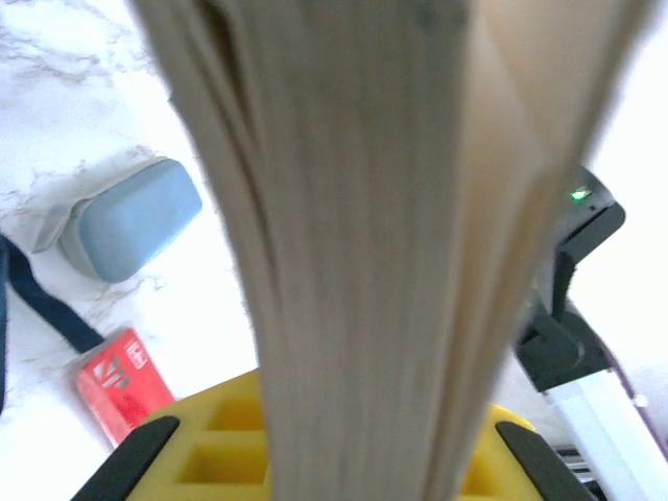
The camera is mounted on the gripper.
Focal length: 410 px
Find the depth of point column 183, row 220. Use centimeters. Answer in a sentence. The camera is 45.8 centimetres from point column 183, row 220.
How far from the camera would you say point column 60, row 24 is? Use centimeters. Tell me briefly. Close to 41.0 centimetres.
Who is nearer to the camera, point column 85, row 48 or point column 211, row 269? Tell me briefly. Going with point column 85, row 48.
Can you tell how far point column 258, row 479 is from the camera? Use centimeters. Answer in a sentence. Point column 258, row 479 sits about 6.0 centimetres away.
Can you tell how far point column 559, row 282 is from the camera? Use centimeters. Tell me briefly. Around 29.6 centimetres.
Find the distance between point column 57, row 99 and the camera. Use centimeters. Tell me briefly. Somewhere near 38.4 centimetres.
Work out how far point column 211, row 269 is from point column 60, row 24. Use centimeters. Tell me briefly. Best guess: 30.9 centimetres.
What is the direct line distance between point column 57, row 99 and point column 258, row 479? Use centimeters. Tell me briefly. approx 44.6 centimetres
